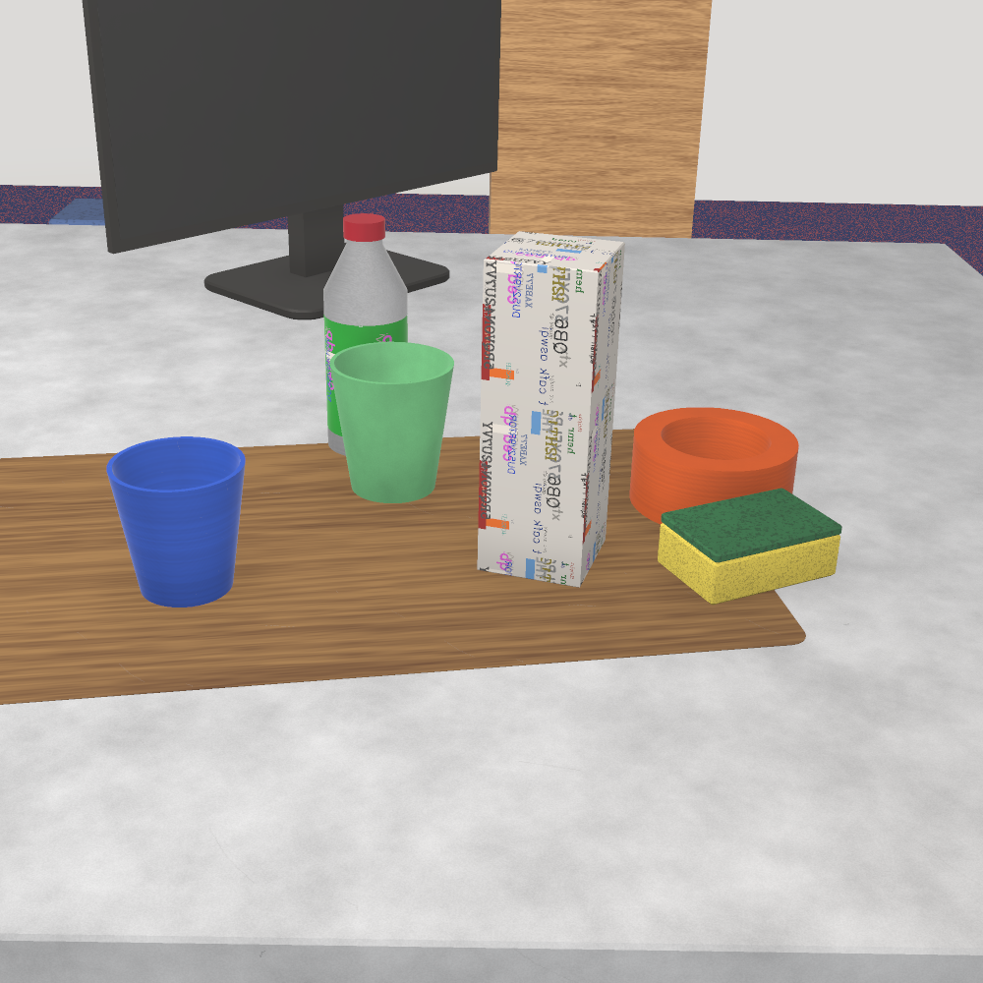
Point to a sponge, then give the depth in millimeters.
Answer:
(748, 545), 812 millimeters

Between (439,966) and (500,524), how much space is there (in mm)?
322

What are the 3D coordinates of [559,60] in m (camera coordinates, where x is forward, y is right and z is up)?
(2.589, 0.132, 0.833)

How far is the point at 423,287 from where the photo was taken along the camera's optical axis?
54.88 inches

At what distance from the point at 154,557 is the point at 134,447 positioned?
0.07 m

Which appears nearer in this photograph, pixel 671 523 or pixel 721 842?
pixel 721 842

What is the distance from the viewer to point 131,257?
1.48 metres

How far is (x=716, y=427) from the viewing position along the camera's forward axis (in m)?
0.97

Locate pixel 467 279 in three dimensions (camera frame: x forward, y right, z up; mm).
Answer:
(1431, -26, 226)

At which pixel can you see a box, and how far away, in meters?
(548, 404), 0.787 meters

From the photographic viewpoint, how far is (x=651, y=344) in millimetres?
1253

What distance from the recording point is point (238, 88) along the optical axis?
4.078 ft

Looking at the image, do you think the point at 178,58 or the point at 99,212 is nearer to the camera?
the point at 178,58

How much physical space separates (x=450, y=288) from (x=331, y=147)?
186 millimetres

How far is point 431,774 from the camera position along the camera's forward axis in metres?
0.66

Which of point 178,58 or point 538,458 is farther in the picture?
point 178,58

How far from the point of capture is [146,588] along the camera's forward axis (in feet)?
2.62

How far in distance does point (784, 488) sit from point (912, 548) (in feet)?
0.30

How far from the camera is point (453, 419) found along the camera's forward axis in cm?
107.6
